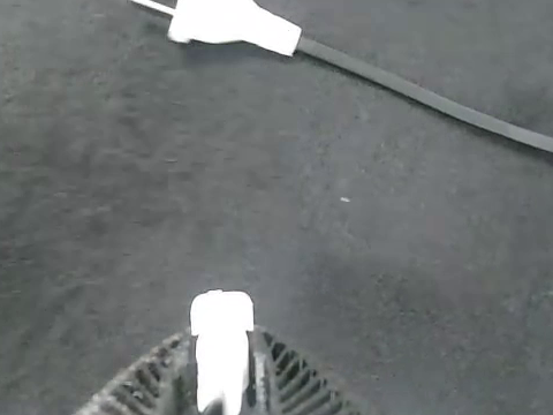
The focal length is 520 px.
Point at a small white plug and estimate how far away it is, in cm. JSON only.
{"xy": [222, 329], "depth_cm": 12.0}
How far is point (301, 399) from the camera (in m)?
0.098
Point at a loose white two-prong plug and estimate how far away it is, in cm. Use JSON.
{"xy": [233, 19], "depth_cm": 17.1}
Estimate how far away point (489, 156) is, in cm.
18.2
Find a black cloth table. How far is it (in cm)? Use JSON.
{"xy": [30, 203], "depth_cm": 17.3}
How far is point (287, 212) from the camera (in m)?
0.179
